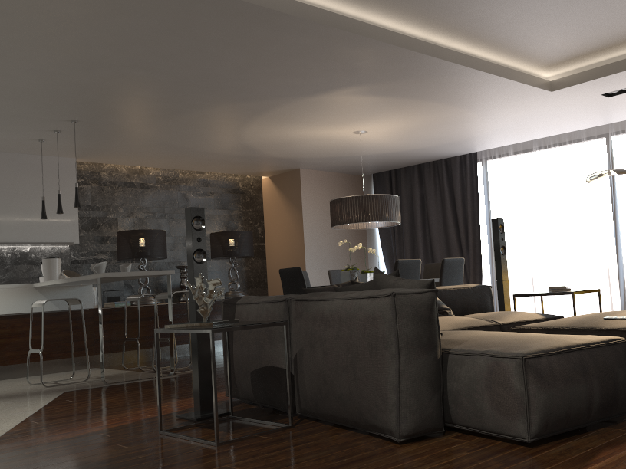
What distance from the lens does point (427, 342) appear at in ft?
9.95

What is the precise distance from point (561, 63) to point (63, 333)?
6043 millimetres

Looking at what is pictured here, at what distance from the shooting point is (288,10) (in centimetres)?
442

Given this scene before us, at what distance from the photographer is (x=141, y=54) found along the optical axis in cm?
511

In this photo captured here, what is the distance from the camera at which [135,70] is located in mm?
5439

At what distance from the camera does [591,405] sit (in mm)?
2833

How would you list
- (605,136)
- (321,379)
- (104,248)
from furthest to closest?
(104,248) > (605,136) > (321,379)

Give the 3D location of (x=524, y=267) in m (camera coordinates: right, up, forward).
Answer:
(2.95, -0.46, 9.17)

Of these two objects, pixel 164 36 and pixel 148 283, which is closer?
pixel 164 36

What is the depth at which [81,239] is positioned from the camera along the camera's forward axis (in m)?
8.89

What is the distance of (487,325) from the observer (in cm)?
466

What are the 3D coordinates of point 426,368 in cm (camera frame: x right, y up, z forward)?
(51, -61, 301)

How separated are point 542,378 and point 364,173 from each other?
8.04 meters

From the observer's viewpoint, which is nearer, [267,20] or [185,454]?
[185,454]

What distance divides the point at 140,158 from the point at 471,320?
17.6 ft

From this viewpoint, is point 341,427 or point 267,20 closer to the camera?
point 341,427

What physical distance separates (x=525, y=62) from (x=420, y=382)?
4.08 m

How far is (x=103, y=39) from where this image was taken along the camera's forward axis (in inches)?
189

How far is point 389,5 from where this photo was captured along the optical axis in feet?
15.6

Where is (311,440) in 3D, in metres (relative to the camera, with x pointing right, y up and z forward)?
(0.00, -0.98, 3.24)

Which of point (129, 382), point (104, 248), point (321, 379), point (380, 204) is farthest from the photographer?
point (104, 248)

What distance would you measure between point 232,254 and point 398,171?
9.78 ft

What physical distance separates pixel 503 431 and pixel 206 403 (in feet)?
6.56
